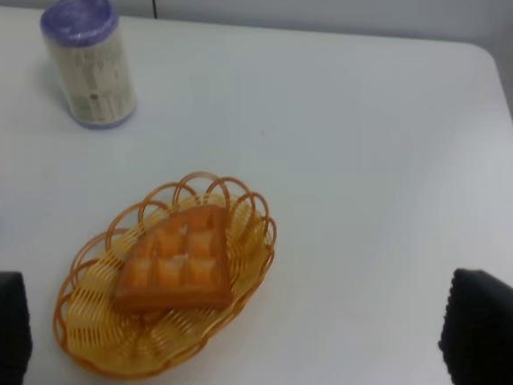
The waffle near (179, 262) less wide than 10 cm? yes
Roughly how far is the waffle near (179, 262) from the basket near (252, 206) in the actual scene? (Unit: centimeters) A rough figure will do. 8 cm
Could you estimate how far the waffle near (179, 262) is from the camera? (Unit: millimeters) 381 mm
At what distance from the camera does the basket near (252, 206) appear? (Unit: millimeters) 422 mm
